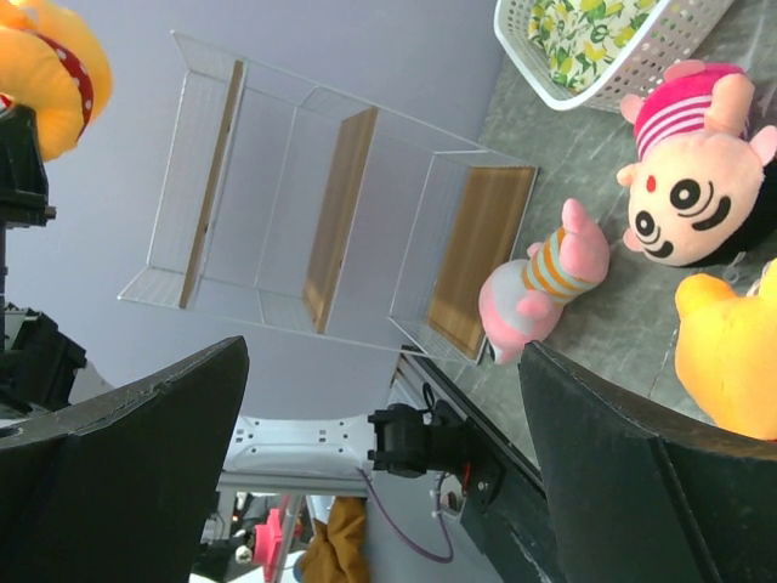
**If the gripper were to line up with the toy near (525,296), would it shift left or right?**
right

**If the gripper were to line up with the striped shirt near (543,273), would it shift left or right?**
right

**In the approach direction, what's the distance between the fingertips and the toy near (525,296) (cm)? Round it. Leave out the unit.**
25

